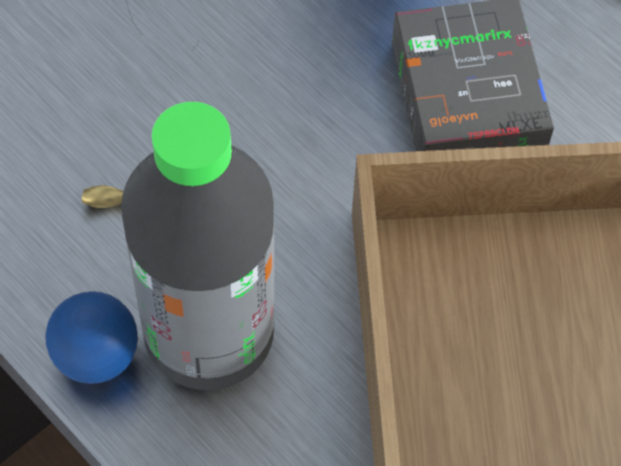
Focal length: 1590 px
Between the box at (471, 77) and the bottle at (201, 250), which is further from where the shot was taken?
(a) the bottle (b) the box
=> (b)
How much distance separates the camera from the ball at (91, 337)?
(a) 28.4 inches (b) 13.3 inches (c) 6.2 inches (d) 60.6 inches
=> (a)
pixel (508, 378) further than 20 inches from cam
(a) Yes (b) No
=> (a)
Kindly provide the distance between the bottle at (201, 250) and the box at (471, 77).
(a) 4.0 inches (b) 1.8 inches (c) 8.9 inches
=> (c)
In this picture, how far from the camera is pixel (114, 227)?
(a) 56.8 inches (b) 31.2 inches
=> (b)
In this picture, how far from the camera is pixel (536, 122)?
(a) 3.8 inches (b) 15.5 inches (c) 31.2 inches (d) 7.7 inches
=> (c)
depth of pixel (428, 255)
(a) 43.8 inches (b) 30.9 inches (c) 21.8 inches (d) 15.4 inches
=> (b)
